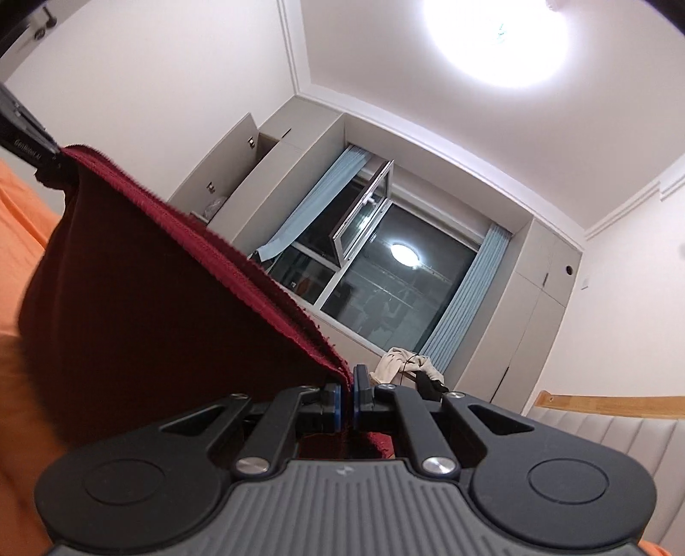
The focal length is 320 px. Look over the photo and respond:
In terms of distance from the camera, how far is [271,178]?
232.1 cm

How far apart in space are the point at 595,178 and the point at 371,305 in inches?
89.09

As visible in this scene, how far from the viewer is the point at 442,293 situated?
3009mm

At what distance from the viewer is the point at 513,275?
6.949 ft

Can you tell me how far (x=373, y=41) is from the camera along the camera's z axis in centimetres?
179.8

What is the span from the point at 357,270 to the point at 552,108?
2.21m

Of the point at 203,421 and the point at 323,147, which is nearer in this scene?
the point at 203,421

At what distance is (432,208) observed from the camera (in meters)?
2.89

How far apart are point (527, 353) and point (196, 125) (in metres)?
2.88

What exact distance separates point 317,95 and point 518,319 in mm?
2595

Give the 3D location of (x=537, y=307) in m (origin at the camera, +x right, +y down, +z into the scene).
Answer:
(1.407, 0.072, 2.050)

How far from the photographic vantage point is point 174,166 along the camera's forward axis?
190.3 cm

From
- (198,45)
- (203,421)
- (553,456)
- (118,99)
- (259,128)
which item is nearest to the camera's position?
(553,456)

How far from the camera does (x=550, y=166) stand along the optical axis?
1.93m

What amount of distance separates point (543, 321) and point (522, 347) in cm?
27.9

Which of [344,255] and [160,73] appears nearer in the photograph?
[160,73]

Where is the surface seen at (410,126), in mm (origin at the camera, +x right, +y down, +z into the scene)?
(545, -1490, 2427)

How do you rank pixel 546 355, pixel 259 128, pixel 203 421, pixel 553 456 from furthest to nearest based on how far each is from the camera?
pixel 259 128 → pixel 546 355 → pixel 203 421 → pixel 553 456

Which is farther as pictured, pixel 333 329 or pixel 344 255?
pixel 344 255

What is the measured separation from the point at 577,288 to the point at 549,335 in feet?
1.59

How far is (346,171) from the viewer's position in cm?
282.4

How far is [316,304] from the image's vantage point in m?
2.77

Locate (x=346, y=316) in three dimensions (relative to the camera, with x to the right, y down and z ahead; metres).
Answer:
(-0.004, 0.171, 2.918)
